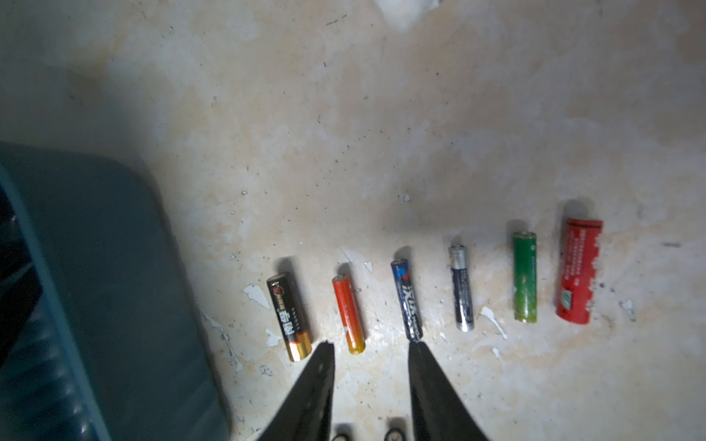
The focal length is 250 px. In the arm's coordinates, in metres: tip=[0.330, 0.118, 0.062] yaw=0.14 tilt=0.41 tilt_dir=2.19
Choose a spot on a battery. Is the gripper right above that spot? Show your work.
Battery: at (342, 280)
Going straight down, the gripper lands at: (386, 298)
Offset right in the picture: about -0.024 m
Offset up in the picture: about 0.013 m
Picture right, in the arm's axes = (cos(yaw), sin(yaw)) = (cos(0.14), sin(0.14)) = (0.990, 0.140)
Picture up, in the arm's axes = (-sin(yaw), cos(yaw)) = (-0.140, 0.990)
Move = offset right * picture right + offset up * picture up = -0.024 * (0.990, 0.140) + 0.013 * (-0.140, 0.990) = (-0.026, 0.010) m
New position = tip + move = (0.330, 0.118) + (-0.026, 0.010) = (0.304, 0.128) m
Length of the move = sqrt((-0.026)^2 + 0.010^2) = 0.028 m
Lined up (within 0.02 m)? 0.028 >= 0.02, so no
